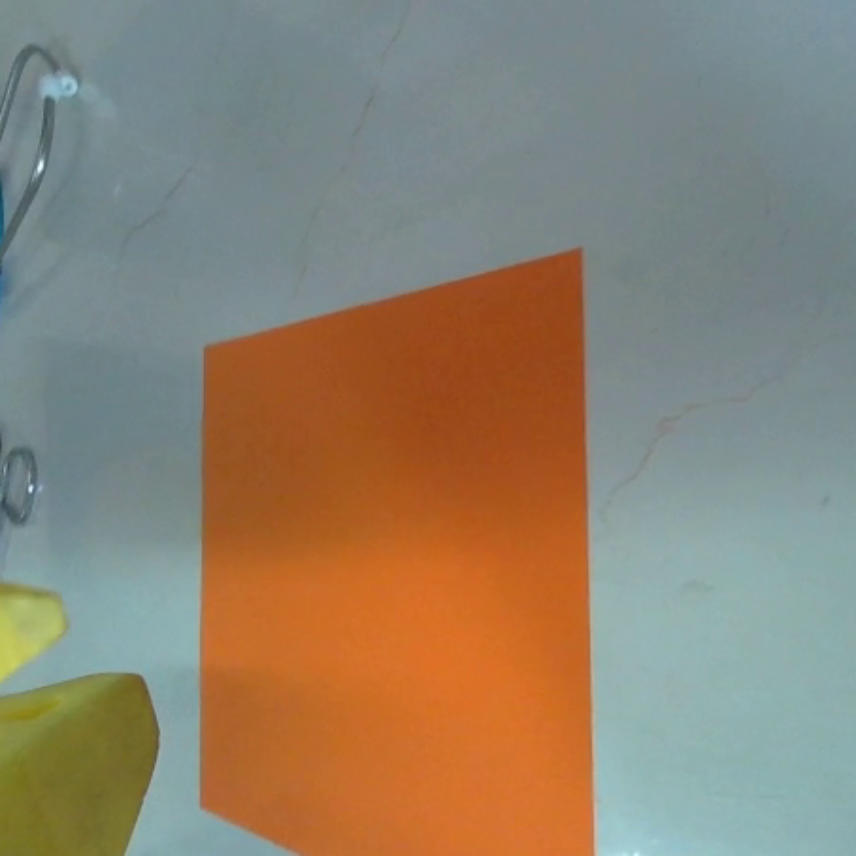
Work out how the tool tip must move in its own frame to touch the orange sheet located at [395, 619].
Left 4.0 centimeters, down 8.6 centimeters, forward 12.1 centimeters
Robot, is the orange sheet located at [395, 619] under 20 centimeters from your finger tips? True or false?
True
